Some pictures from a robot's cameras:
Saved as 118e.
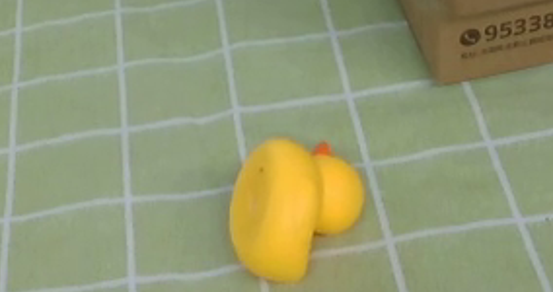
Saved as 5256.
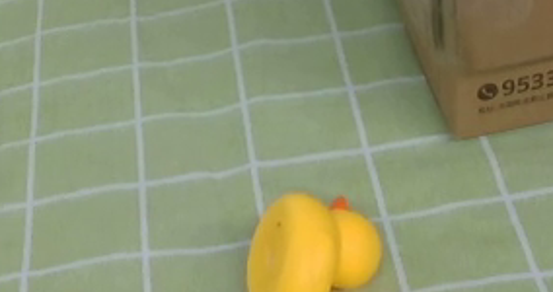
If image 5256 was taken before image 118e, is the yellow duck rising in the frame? yes
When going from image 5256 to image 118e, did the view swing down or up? down
